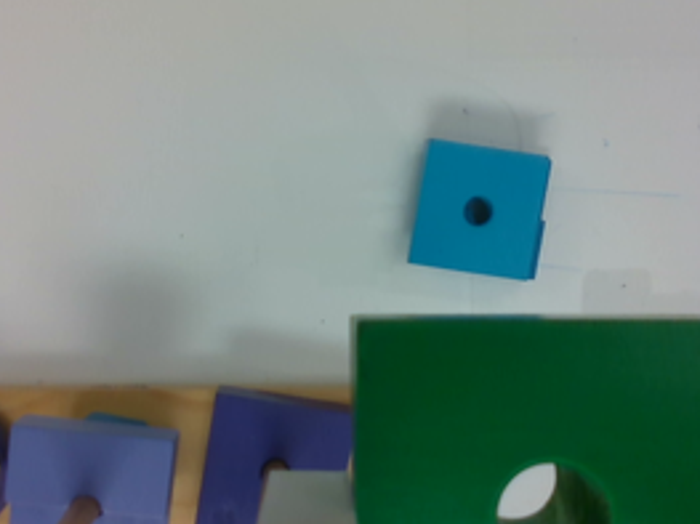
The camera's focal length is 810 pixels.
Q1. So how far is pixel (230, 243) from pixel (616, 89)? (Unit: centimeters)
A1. 24.2 centimetres

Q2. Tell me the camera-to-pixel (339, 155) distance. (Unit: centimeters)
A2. 47.8 centimetres

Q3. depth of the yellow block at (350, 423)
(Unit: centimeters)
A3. I don't see a yellow block.

